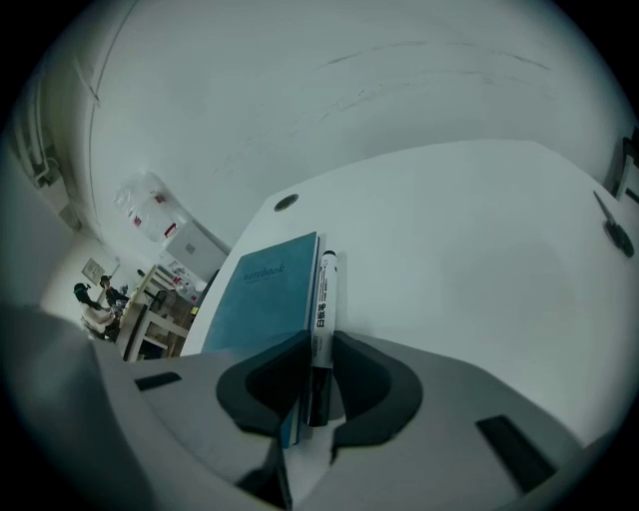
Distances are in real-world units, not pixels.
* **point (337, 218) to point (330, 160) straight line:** 43.6 cm
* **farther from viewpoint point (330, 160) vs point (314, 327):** point (330, 160)
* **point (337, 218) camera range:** 22.2 cm
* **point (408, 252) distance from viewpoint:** 13.7 cm
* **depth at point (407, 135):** 40.6 cm
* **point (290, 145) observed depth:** 49.9 cm
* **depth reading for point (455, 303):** 9.0 cm
